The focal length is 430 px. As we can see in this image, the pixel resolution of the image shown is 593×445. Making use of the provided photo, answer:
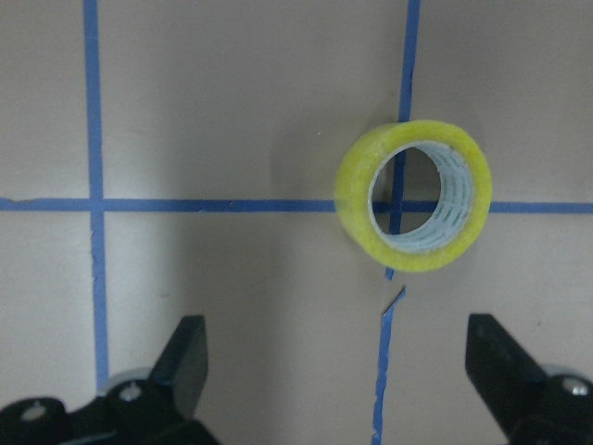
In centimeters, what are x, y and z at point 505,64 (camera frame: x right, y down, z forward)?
(16.5, -12.8, 35.5)

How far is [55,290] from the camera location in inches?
13.23

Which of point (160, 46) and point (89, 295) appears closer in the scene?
point (160, 46)

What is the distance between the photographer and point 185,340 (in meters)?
0.125

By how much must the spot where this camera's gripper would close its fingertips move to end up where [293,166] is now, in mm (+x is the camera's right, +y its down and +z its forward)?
(-20, -82, 186)

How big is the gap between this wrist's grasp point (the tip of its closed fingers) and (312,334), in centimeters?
22.2

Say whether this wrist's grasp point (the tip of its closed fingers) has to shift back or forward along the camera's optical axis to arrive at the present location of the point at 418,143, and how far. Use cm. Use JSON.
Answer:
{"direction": "forward", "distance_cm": 14.6}

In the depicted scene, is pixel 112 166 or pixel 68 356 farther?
pixel 68 356

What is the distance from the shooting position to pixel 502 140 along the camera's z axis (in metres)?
0.367

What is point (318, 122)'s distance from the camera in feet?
1.122

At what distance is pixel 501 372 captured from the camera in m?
0.118

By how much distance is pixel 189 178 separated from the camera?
1.100 feet

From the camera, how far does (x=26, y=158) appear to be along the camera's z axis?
0.316 meters

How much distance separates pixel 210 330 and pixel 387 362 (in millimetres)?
159

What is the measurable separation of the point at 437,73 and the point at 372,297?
0.632 ft

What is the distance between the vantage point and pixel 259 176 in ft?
1.124

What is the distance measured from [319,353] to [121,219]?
0.649 ft

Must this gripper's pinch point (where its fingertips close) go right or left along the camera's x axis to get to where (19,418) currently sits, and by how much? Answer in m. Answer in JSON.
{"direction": "left", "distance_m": 0.070}

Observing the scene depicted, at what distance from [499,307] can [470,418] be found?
11.2 cm

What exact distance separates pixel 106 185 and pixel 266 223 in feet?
0.409

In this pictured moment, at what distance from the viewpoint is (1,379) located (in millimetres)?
342

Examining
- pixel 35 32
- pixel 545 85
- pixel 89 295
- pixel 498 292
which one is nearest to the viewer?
pixel 35 32

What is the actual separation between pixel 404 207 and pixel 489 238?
8.5 centimetres

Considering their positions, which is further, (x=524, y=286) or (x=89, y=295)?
(x=524, y=286)

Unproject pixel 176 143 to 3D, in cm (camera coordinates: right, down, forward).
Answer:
(-9.7, -5.9, 32.9)

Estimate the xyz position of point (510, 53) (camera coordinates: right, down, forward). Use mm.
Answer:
(169, -137, 354)

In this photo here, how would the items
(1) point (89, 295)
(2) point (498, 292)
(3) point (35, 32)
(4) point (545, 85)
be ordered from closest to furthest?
(3) point (35, 32) → (1) point (89, 295) → (4) point (545, 85) → (2) point (498, 292)
